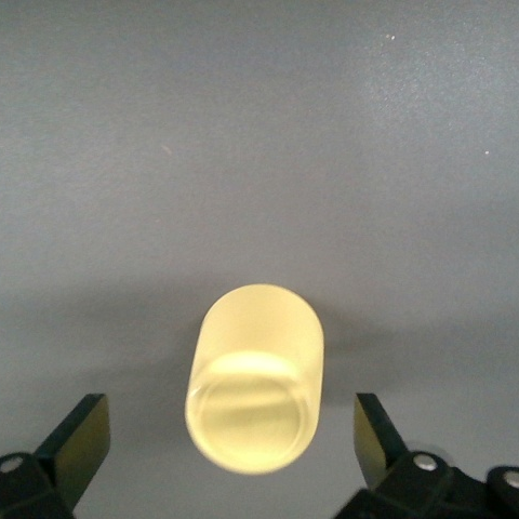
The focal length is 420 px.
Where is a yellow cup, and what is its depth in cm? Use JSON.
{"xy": [253, 378], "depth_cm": 17.4}
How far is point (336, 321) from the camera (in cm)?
25.4
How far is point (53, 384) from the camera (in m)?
0.270
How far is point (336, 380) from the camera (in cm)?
26.1
